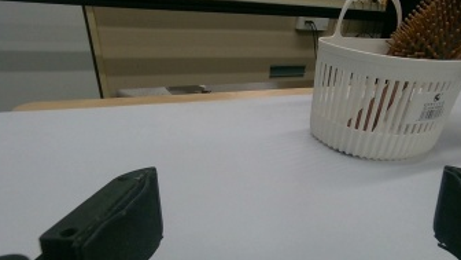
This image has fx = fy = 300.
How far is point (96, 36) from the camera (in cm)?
117.1
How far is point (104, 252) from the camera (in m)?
0.064
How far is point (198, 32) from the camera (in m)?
1.321
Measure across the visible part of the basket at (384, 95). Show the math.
Real span ≈ 14.0 cm
Edges: (317, 59), (444, 123)
Apparent span = √((444 - 317)² + (123 - 59)²) = 142 px
